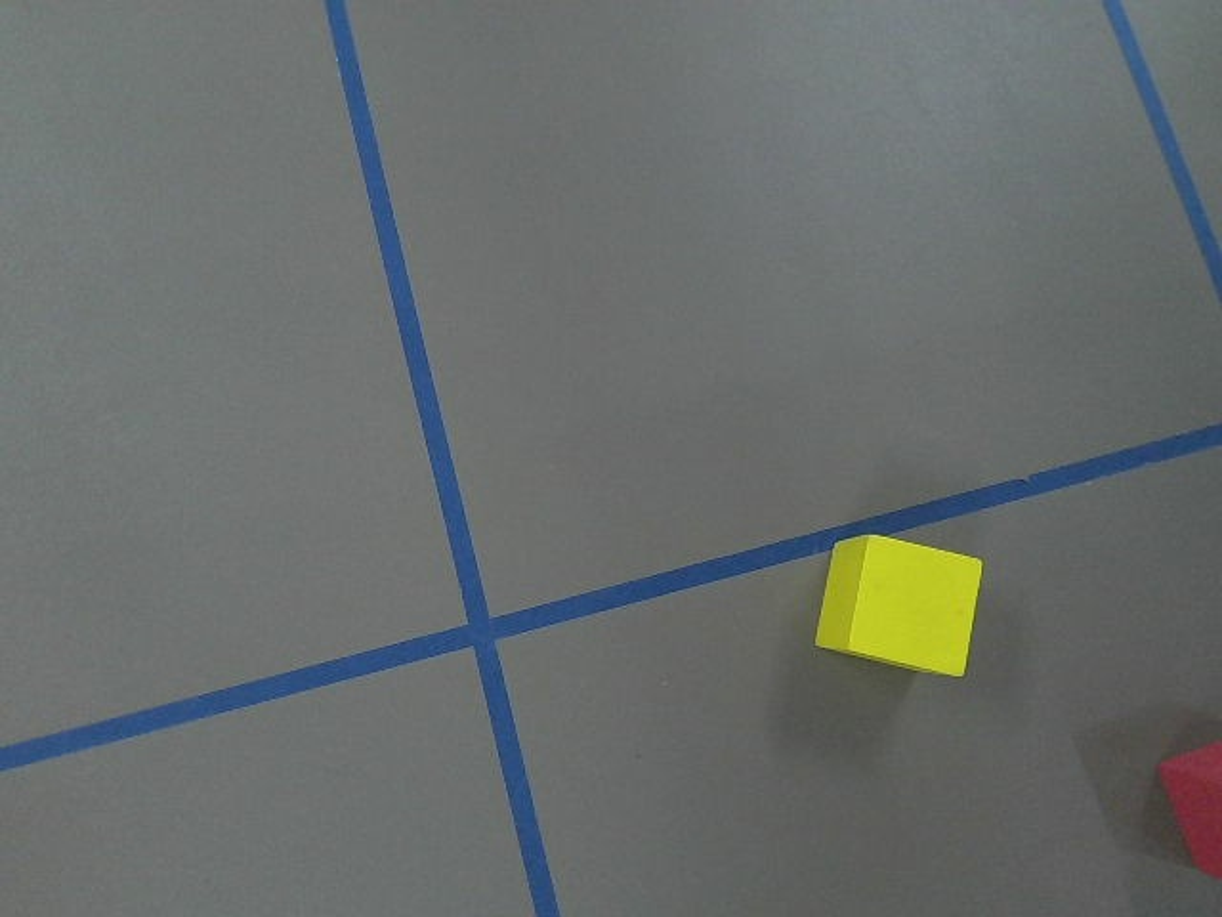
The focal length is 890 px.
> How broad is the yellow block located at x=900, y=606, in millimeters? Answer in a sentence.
The yellow block located at x=900, y=606 has a width of 63 mm.
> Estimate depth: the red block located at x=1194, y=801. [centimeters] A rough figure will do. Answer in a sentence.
The estimated depth of the red block located at x=1194, y=801 from the camera is 39 cm.
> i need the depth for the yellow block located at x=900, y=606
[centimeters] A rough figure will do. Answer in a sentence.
Measured from the camera, the yellow block located at x=900, y=606 is 36 cm away.
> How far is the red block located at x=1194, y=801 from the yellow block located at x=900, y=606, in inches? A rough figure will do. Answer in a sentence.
The segment joining the red block located at x=1194, y=801 and the yellow block located at x=900, y=606 has a length of 7 in.
